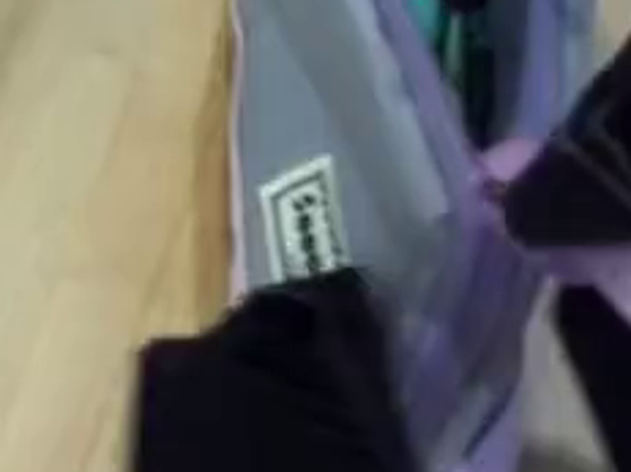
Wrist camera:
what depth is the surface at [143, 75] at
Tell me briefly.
Depth: 12.4 inches.

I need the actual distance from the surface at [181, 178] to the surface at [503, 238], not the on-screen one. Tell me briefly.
Estimated: 5.4 inches.

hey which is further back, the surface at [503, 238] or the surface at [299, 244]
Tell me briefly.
the surface at [299, 244]

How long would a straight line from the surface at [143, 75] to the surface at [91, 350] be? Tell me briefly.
It comes to 3.7 inches.

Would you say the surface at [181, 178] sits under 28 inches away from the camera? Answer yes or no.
yes

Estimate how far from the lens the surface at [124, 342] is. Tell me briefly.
Roughly 10.7 inches from the viewpoint.

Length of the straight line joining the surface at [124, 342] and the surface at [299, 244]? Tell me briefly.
Somewhere around 2.8 inches.

